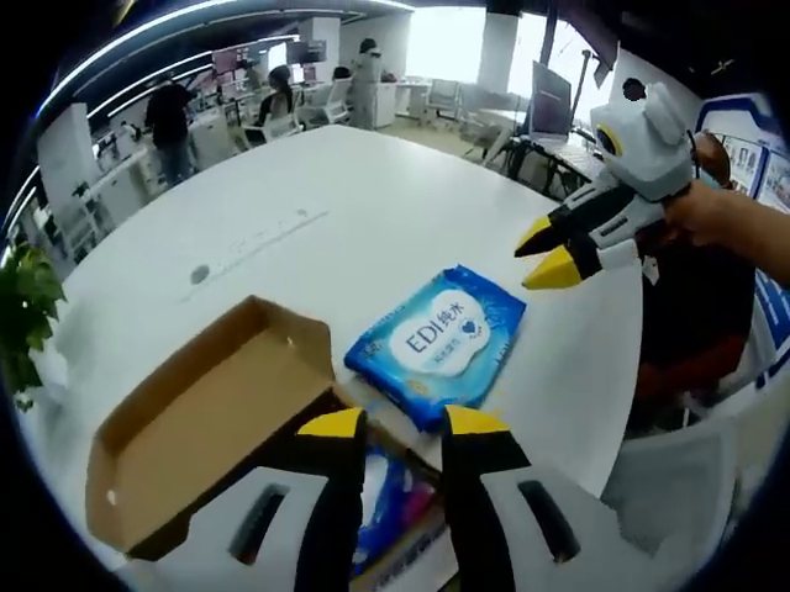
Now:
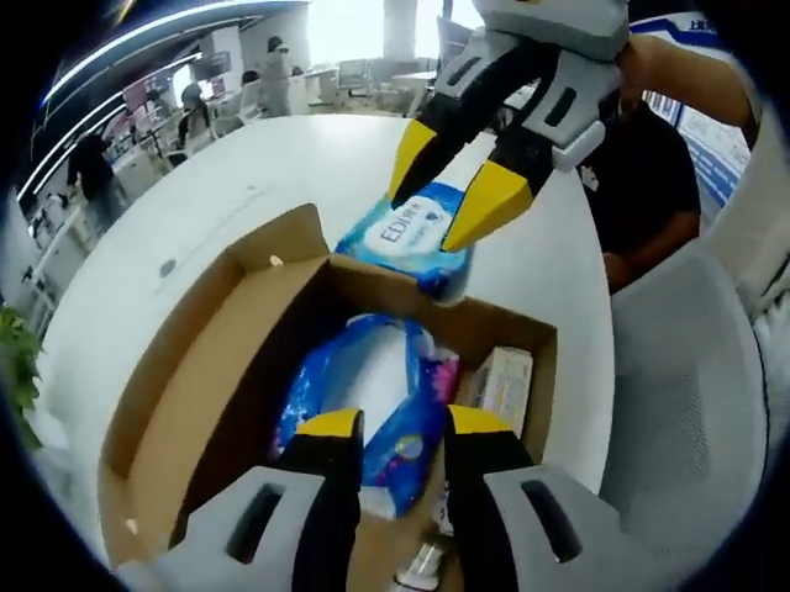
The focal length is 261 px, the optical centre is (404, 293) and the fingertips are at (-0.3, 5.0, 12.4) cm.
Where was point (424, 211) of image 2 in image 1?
[463, 317]
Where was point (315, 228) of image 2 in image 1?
[325, 353]
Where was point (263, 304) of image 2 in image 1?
[271, 385]
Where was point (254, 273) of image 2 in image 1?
[274, 334]
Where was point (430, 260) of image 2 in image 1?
[448, 386]
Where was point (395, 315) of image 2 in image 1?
[386, 448]
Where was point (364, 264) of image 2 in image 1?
[369, 394]
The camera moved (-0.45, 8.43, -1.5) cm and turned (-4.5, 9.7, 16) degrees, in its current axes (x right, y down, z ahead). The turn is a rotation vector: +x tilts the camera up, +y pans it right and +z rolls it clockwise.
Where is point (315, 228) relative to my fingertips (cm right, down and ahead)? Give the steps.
In image 1: (325, 353)
Lens distortion: small
Without the rotation = (325, 353) rotated by (4.5, -9.7, -16) degrees = (295, 361)
Disparity in y = 361 - 228 = 133 px
Pixels from centre = 361 - 293 = 68 px
Depth = (focal length · move down - pixels from centre · move ahead) / disparity = (261 · 8.43 - 68 · (-1.5)) / 133 = (2200.23 - (-102)) / 133 = 2302.23 / 133 = 17.3 cm
Right of the camera ≈ -6.3 cm
Down from the camera ≈ -4.6 cm
Offset = (right, down, depth) - fingertips = (-6.3, -4.6, 17.3) - (-0.3, 5.0, 12.4) = (-6.0, -9.6, 4.9) cm
Would the fingertips close on that exact spot? no
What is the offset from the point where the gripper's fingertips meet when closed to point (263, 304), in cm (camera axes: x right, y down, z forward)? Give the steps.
In image 1: (271, 385)
Lens distortion: too large to triangulate
Depth by eye ≈ 16.3 cm
Right of the camera ≈ -9.9 cm
Down from the camera ≈ 0.7 cm
Offset = (right, down, depth) - fingertips = (-9.9, 0.7, 16.3) - (-0.3, 5.0, 12.4) = (-9.6, -4.3, 3.9) cm
Would the fingertips close on that exact spot? no
